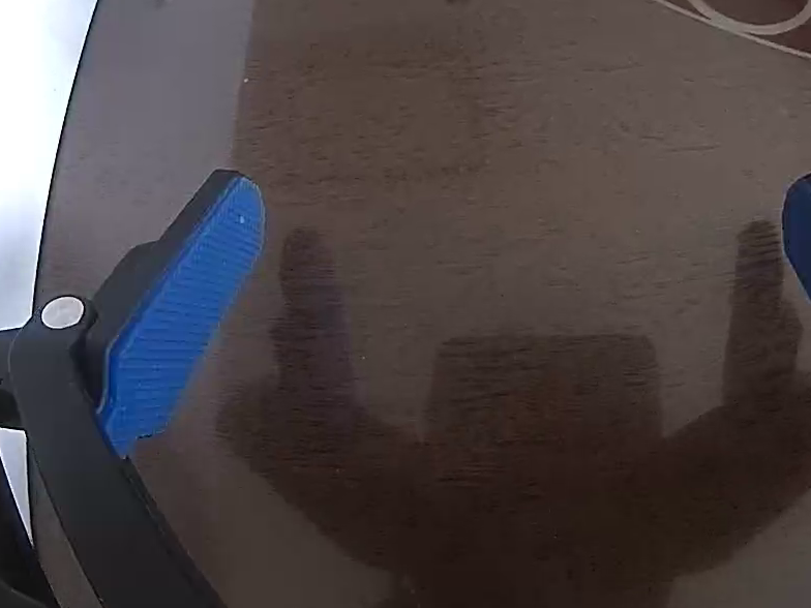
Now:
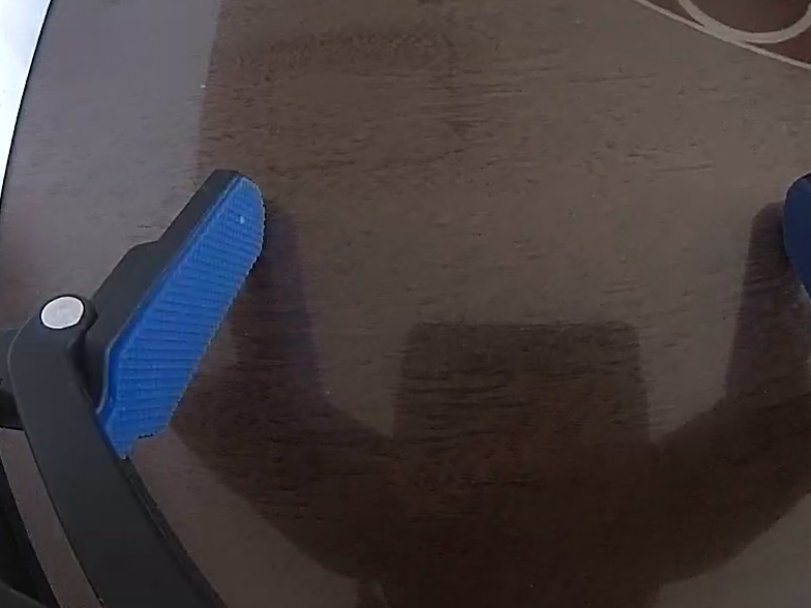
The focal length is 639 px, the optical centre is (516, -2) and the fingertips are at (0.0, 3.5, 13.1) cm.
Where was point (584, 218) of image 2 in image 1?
[600, 196]
